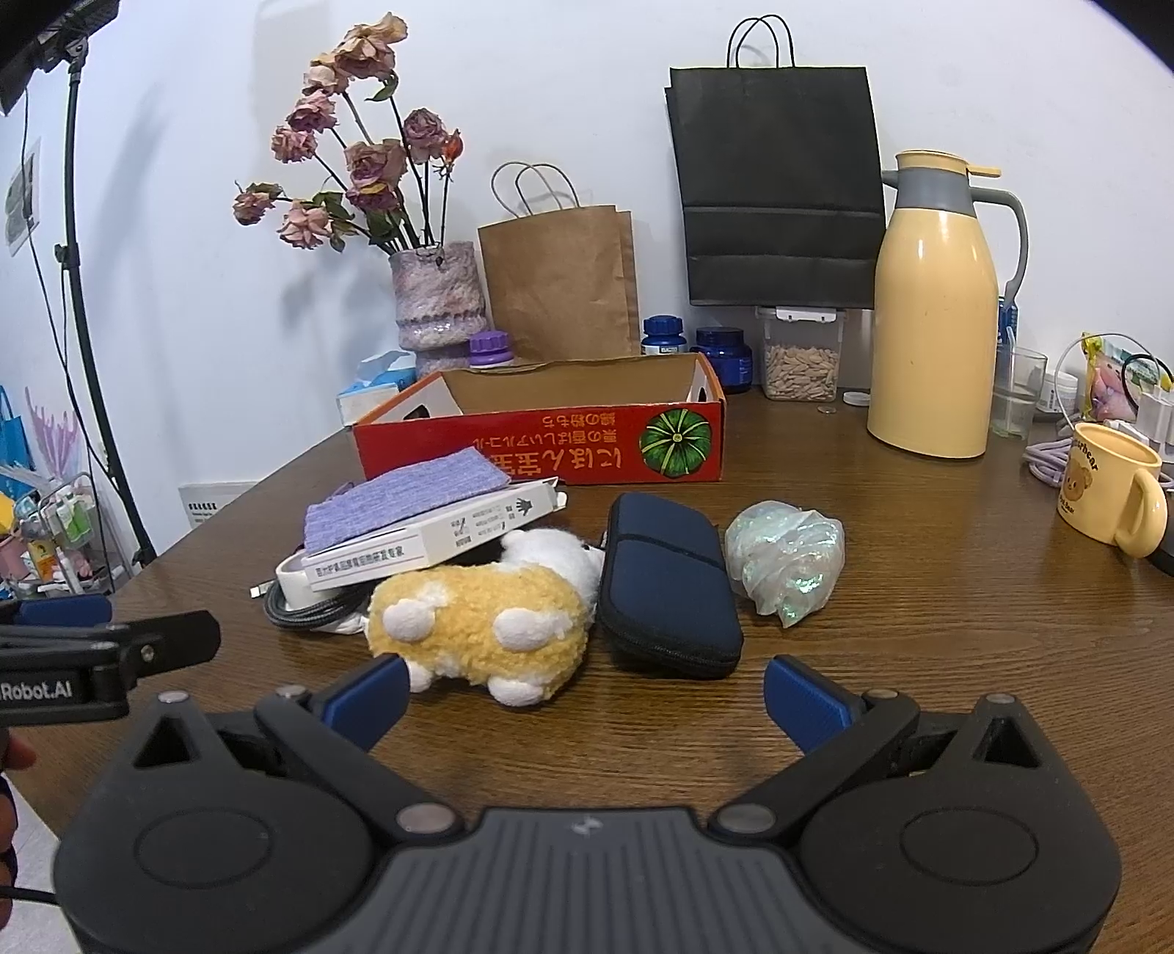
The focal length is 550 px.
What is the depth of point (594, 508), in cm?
42.6
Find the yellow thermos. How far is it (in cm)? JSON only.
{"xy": [936, 309], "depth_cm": 40.4}
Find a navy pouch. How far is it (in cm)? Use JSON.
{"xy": [665, 580], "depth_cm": 26.2}
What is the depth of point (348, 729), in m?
0.096
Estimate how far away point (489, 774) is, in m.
0.210
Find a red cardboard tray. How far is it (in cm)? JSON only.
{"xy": [544, 441], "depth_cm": 44.4}
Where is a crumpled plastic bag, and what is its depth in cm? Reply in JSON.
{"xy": [786, 562], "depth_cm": 25.3}
